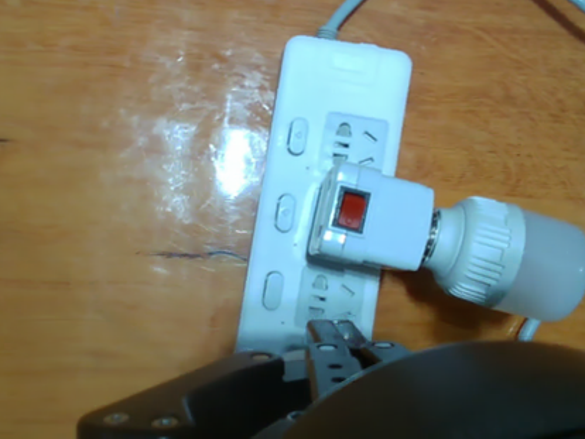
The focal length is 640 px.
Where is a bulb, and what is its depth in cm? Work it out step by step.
Position in the image: (506, 257)
Edges: (495, 308), (521, 210)
Apparent size = √((521 − 495)² + (308 − 210)²) = 101 px
True size ≈ 4.5 cm
Distance = focal length × true size ÷ apparent size = 640 × 4.5 ÷ 101 = 28.5 cm
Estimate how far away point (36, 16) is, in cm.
38.8
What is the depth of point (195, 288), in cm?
37.2
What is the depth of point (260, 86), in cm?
38.1
